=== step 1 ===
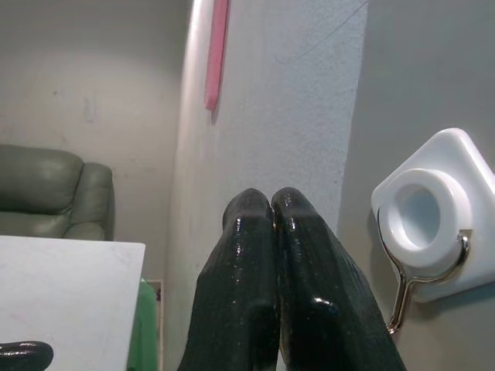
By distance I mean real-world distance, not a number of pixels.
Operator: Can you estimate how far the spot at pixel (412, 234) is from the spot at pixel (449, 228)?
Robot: around 0.6 inches
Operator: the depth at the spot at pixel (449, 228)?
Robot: around 3.3 inches
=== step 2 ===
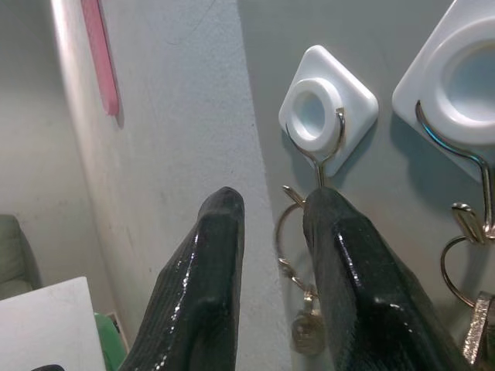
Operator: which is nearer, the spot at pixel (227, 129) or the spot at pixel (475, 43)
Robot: the spot at pixel (475, 43)
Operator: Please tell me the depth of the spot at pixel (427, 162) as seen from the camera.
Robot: around 3.7 inches
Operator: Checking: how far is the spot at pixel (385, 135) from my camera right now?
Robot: around 4.2 inches
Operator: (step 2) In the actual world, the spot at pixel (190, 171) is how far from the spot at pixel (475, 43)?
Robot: around 9.8 inches
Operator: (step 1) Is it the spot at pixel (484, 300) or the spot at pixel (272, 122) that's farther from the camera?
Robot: the spot at pixel (272, 122)
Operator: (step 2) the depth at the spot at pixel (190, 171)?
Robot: around 11.7 inches
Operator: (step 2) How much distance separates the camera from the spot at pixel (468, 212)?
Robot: around 3.3 inches
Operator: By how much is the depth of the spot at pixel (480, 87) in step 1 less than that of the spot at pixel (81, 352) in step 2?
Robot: 17.9 inches
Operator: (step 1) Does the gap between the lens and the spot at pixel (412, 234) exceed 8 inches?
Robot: no
